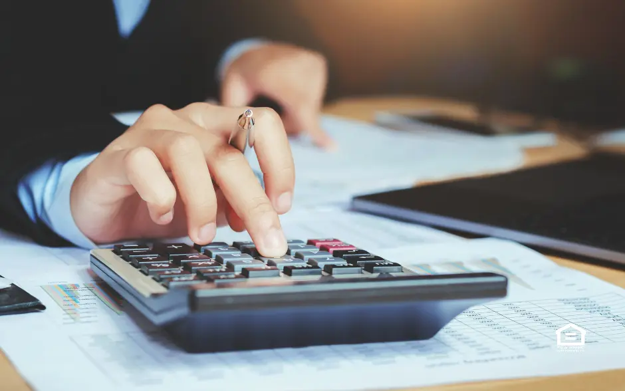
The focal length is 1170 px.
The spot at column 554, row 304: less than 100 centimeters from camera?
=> yes
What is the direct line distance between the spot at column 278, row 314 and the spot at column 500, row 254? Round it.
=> about 24 centimeters
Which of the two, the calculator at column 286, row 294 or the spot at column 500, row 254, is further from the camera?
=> the spot at column 500, row 254
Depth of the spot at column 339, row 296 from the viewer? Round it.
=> about 54 centimeters
